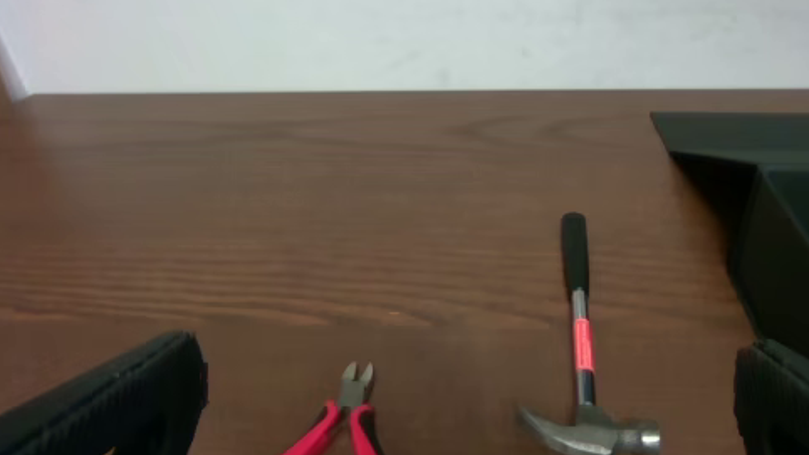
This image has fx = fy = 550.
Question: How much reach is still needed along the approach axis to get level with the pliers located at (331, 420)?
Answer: Looks like 10.9 cm.

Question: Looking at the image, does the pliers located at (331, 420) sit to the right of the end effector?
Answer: No.

